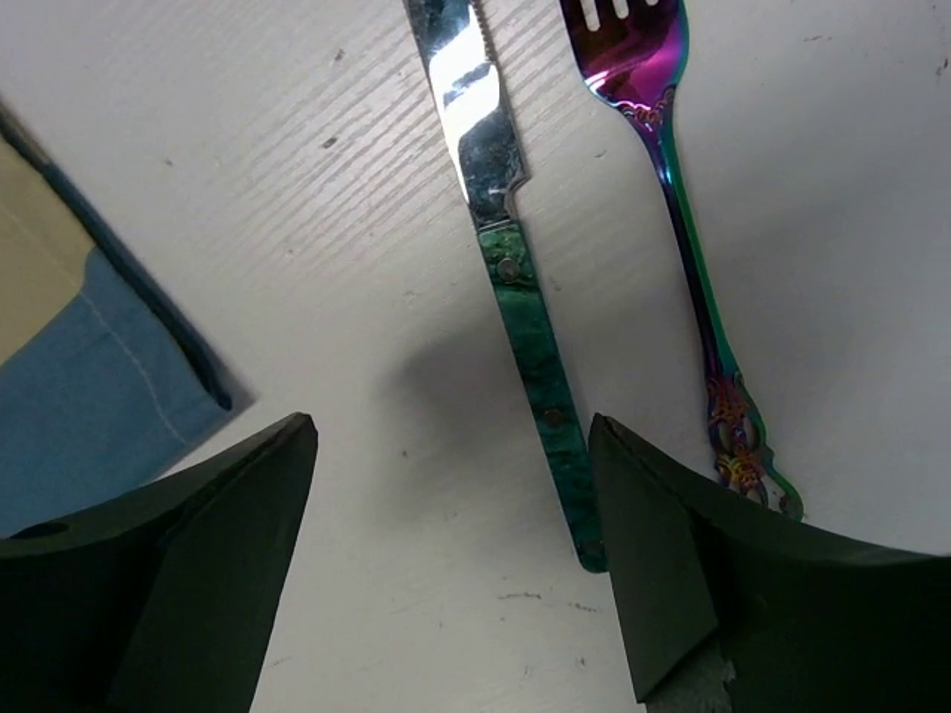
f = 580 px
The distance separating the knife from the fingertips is 9.2 centimeters.
